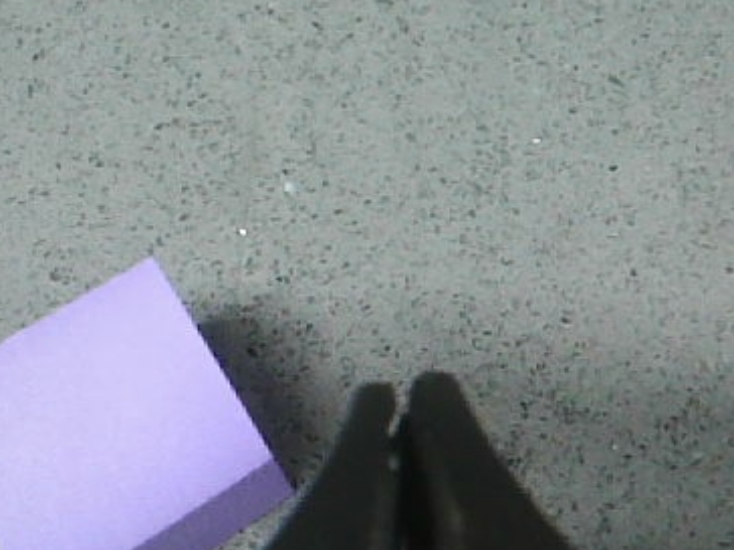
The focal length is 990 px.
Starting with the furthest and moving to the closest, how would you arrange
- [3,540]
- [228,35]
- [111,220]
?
[228,35] → [111,220] → [3,540]

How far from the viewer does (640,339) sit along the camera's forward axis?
0.999 feet

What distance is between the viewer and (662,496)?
29.0 centimetres

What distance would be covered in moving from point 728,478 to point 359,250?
0.128 m

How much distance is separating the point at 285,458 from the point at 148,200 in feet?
0.307

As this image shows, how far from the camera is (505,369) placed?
30.2cm

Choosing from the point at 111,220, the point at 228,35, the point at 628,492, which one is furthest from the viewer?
the point at 228,35

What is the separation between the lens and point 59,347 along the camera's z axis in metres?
0.245

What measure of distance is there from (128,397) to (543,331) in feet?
0.422

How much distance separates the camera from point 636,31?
341mm

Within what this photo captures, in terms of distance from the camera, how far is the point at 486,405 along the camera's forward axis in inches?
11.76

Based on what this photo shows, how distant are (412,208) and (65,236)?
0.360 feet

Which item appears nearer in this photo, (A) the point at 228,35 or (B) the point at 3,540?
(B) the point at 3,540

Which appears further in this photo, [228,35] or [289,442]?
[228,35]

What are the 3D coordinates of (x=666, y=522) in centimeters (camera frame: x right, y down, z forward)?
(8.5, 7.0, 28.7)

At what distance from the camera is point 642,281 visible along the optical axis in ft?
1.019

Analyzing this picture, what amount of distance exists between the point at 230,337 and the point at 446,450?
0.716ft

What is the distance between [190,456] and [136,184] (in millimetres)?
117

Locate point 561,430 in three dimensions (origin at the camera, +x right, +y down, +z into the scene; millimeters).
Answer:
(57, 45, 296)

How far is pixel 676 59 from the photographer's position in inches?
13.28

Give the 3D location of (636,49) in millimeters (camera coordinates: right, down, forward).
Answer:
(94, -79, 339)

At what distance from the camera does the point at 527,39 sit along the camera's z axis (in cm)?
34.0
